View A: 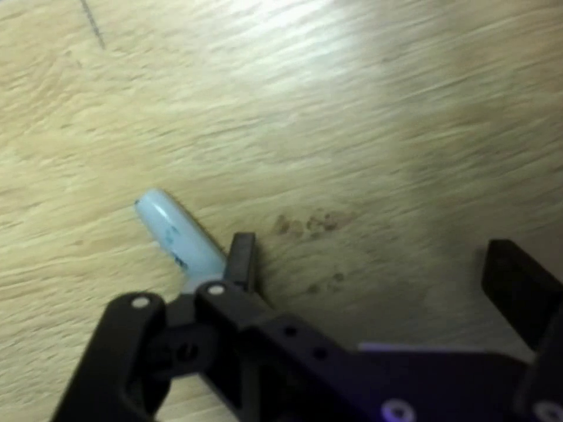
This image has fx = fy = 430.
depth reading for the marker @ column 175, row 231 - 0.167 m
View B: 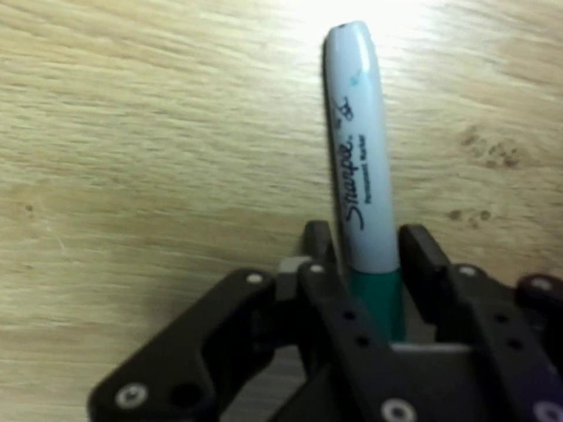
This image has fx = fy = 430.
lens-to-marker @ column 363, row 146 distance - 0.151 m
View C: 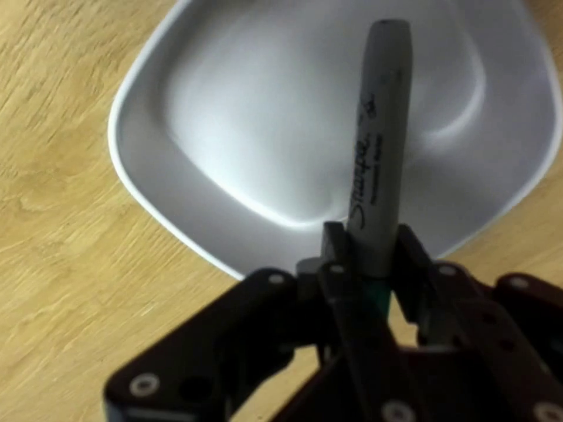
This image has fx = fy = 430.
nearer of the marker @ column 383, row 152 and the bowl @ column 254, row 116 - the marker
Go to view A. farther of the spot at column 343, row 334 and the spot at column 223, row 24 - the spot at column 343, row 334
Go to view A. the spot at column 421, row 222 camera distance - 0.175 m
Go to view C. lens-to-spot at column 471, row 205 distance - 0.226 m
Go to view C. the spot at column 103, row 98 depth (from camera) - 0.232 m
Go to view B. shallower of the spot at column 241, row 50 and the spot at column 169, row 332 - the spot at column 169, row 332
